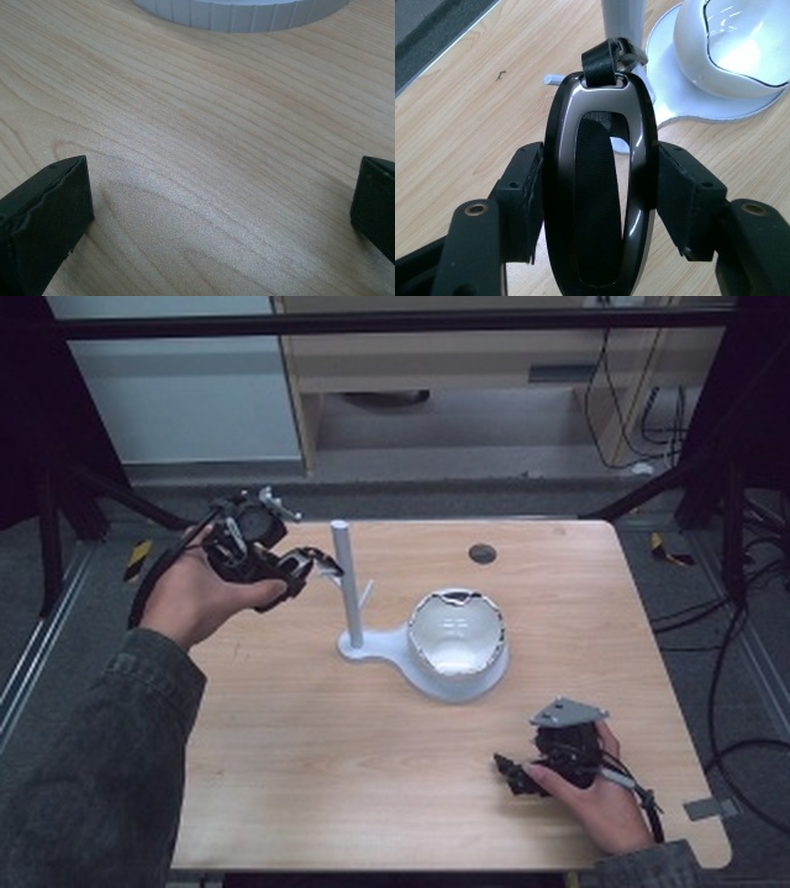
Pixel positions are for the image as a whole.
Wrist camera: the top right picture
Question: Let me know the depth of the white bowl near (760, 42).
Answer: 0.315 metres

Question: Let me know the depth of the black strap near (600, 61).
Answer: 0.095 metres

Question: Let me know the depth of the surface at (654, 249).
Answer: 0.301 metres

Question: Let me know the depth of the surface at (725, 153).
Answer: 0.317 metres

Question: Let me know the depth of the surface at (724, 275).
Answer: 0.071 metres

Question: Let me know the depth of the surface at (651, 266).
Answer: 0.298 metres

